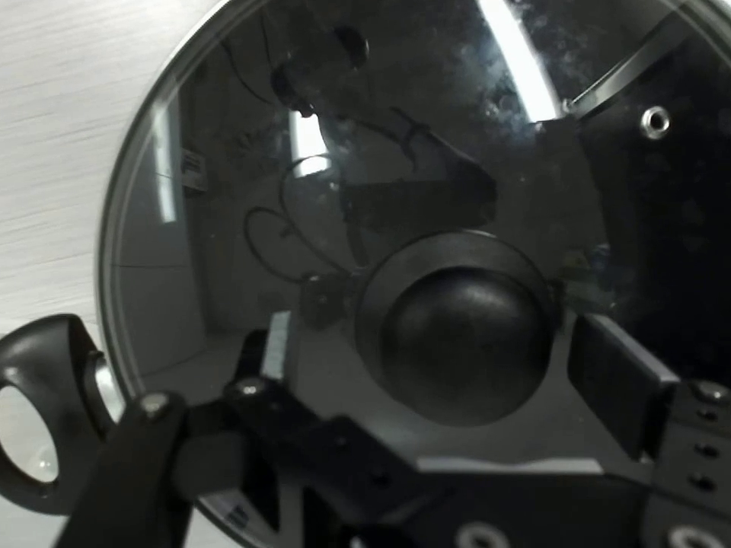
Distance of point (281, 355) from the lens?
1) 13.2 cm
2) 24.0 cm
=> 1
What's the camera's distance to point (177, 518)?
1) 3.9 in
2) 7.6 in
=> 1
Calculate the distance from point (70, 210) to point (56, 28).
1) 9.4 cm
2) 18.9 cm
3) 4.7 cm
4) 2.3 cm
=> 1
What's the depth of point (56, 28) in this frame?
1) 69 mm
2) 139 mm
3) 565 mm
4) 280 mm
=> 4
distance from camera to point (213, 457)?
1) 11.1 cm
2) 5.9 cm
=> 1
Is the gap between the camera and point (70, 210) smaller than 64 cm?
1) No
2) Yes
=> 2
